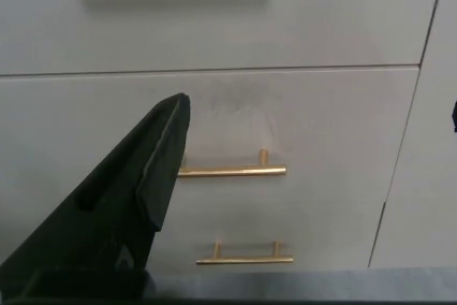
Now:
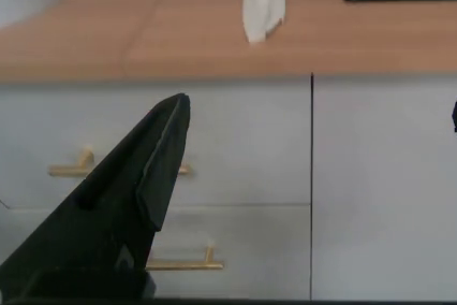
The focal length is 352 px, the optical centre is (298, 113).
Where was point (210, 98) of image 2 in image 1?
out of view
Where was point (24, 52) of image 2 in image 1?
out of view
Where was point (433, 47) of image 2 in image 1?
out of view
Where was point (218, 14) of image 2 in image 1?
out of view
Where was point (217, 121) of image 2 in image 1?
out of view
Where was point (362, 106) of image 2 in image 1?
out of view
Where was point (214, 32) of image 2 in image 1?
out of view
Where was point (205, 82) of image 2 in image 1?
out of view
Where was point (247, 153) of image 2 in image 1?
out of view
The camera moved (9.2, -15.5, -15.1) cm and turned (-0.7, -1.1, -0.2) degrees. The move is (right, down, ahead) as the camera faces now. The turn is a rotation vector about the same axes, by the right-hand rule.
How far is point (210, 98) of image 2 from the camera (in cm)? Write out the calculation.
Match in image 1: out of view, so can't triangulate
Depth by eye ≈ 33.1 cm
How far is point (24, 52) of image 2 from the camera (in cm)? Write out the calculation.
Match in image 1: out of view, so can't triangulate
Depth by eye ≈ 28.6 cm
